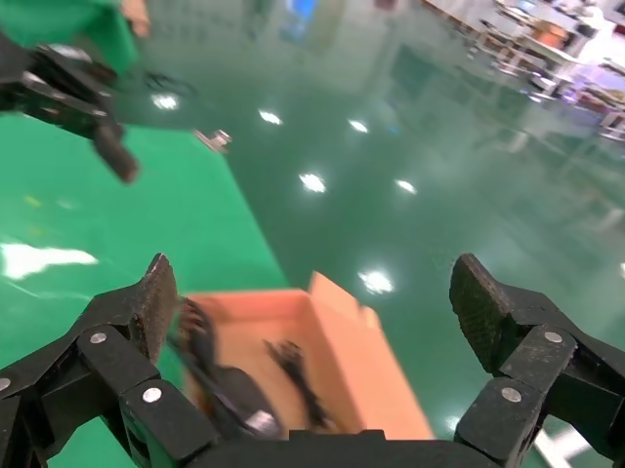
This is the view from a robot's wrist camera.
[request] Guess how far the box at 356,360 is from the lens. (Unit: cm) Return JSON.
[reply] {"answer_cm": 60.2}
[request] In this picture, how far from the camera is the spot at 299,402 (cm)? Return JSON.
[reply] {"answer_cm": 54.0}
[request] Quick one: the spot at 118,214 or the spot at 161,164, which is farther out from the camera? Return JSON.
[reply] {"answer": "spot at 161,164"}
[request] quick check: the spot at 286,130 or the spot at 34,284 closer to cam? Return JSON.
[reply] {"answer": "spot at 34,284"}
